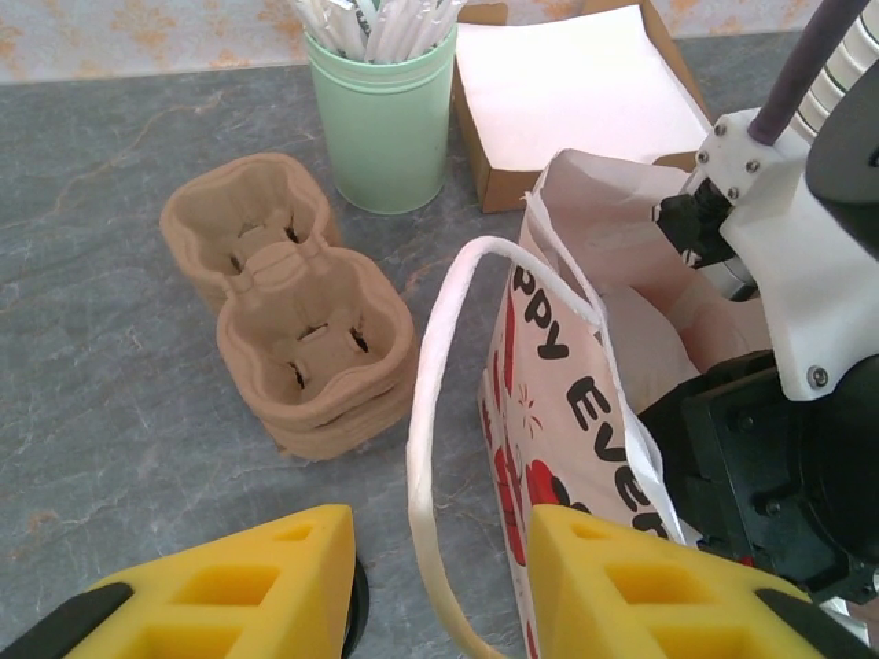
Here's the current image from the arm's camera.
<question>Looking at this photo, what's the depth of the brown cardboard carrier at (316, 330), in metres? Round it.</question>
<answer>0.36 m</answer>
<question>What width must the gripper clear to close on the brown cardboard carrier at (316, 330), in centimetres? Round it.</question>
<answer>10 cm</answer>
